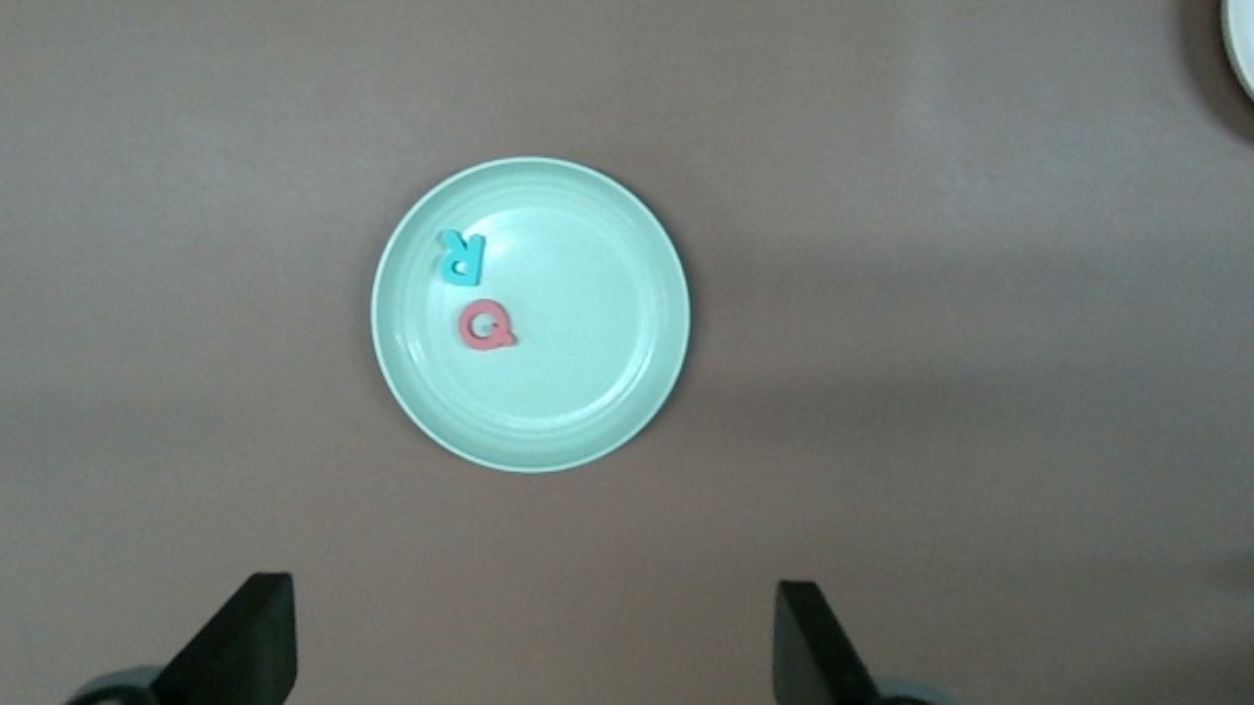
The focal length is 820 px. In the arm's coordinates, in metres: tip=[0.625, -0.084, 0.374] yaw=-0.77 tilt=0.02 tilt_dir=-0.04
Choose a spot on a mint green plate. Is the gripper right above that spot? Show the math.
Mint green plate: at (550, 392)
Spot straight below the gripper: (563, 365)
Gap right in the picture: about -0.009 m
Gap up in the picture: about -0.017 m
Picture right, in the arm's axes = (cos(yaw), sin(yaw)) = (cos(-0.77), sin(-0.77)) = (0.718, -0.696)
Picture up, in the arm's axes = (-sin(yaw), cos(yaw)) = (0.696, 0.718)
Move = gap right * picture right + gap up * picture up = -0.009 * (0.718, -0.696) + (-0.017) * (0.696, 0.718) = (-0.018, -0.006) m
Goal = tip + move = (0.625, -0.084) + (-0.018, -0.006) = (0.607, -0.090) m
Distance to move = sqrt((-0.018)^2 + (-0.006)^2) = 0.019 m
Lined up (within 0.02 m)? 0.019 < 0.02, so yes
